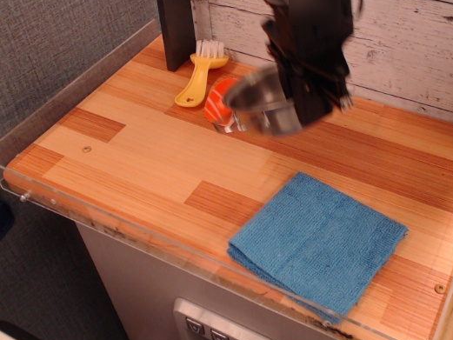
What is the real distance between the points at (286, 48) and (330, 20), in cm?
3.7
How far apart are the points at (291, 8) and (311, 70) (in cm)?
5.2
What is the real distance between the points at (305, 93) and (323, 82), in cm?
1.6
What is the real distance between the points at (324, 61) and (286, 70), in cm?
4.3
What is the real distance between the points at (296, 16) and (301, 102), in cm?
7.3
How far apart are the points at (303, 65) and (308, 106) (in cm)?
3.0
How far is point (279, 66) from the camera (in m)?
0.394
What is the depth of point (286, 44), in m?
0.369
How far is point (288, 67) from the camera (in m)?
0.389
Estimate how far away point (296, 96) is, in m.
0.412
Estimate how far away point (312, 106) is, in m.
0.388
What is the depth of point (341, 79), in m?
0.340
